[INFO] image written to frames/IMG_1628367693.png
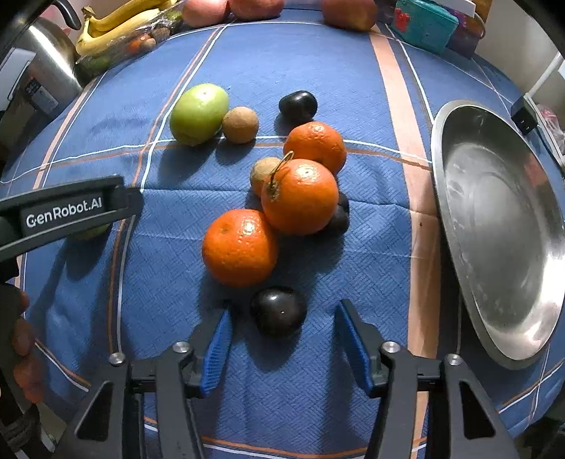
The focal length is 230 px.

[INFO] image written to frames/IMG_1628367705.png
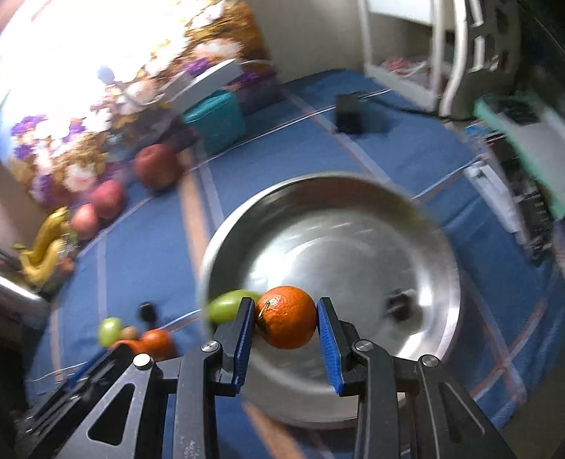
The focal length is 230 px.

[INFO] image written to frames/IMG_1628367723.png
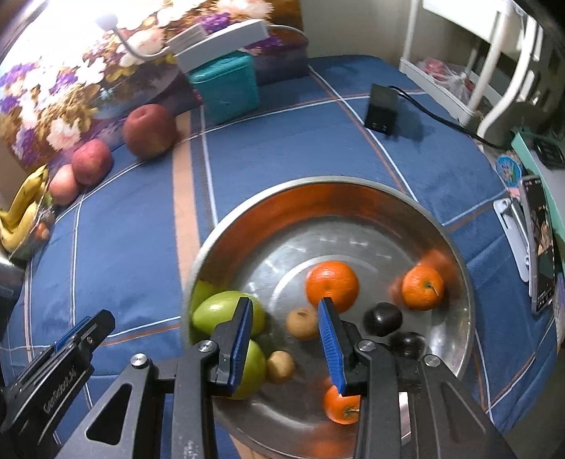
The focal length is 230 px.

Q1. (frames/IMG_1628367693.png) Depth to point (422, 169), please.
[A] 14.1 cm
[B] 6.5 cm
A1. [A]

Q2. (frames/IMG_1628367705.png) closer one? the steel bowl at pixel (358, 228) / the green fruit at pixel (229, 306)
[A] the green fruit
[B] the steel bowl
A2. [A]

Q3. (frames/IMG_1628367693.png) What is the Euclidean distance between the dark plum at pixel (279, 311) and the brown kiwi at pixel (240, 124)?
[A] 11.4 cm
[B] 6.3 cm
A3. [A]

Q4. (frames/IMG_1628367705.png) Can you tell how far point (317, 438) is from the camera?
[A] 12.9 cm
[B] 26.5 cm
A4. [A]

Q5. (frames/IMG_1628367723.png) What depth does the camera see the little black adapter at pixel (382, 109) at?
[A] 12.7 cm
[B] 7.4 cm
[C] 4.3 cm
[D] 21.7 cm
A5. [D]

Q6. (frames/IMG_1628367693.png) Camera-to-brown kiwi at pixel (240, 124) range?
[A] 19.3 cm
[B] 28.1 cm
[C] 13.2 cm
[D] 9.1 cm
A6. [C]

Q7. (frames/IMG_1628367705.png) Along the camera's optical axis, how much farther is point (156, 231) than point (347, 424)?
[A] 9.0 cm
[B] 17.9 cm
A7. [B]

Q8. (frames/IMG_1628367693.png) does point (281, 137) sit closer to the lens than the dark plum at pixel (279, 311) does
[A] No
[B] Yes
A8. [A]

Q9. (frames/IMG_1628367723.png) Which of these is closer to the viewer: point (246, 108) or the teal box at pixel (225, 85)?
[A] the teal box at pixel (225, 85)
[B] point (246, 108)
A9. [A]

